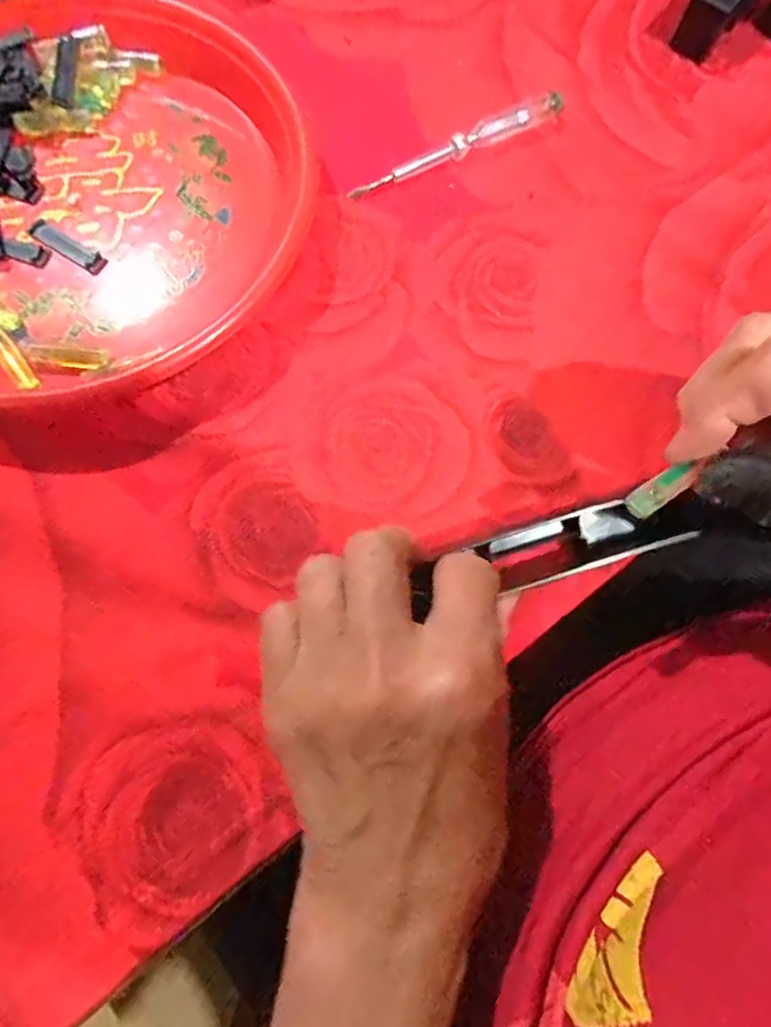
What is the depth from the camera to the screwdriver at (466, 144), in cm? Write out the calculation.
Edge pixels: (347, 194), (564, 103)
True size across the line of sight: about 13.1 cm
Size in the image = sqrt((564 - 347)^2 + (194 - 103)^2) = 235 px
Focal length: about 580 px
Depth = focal length * true size / size in the image = 580 * 13.1 / 235 = 32.3 cm
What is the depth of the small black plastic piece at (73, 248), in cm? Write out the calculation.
Edge pixels: (32, 225), (103, 269)
True size across the line of sight: about 4.3 cm
Size in the image = sqrt((103 - 32)^2 + (269 - 225)^2) = 84 px
Depth = focal length * true size / size in the image = 580 * 4.3 / 84 = 29.7 cm
